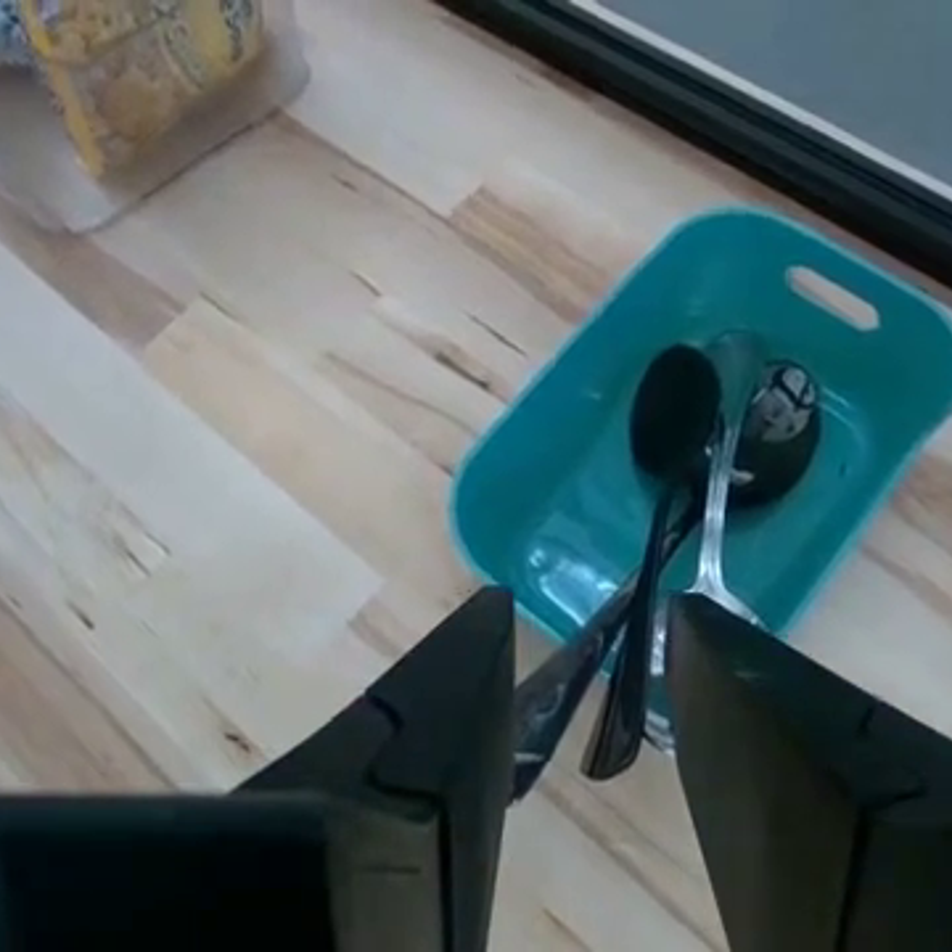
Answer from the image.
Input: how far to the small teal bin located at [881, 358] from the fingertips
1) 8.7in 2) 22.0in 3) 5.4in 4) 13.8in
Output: 1
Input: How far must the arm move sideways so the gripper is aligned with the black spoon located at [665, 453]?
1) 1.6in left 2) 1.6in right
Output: 2
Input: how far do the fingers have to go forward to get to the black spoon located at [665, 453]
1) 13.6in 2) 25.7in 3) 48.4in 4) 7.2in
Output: 4
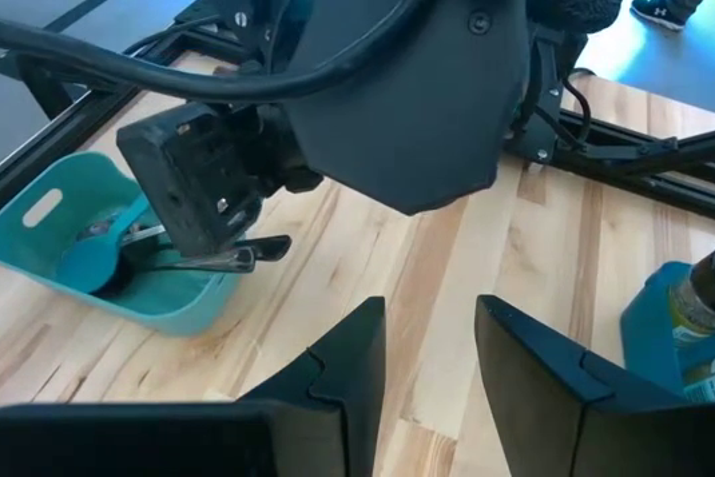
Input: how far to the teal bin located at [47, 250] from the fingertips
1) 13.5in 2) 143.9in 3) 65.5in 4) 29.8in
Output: 1
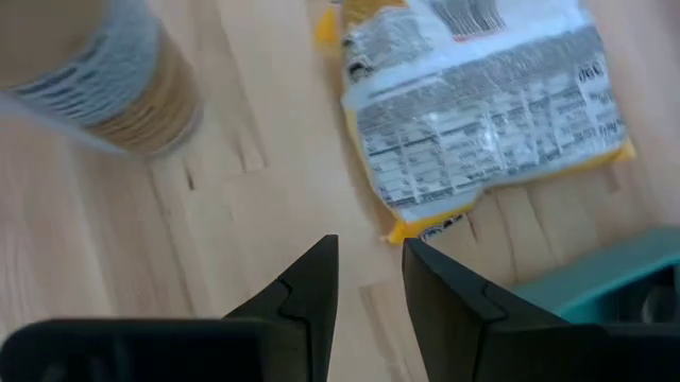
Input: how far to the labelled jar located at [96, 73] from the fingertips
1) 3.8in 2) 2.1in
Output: 1
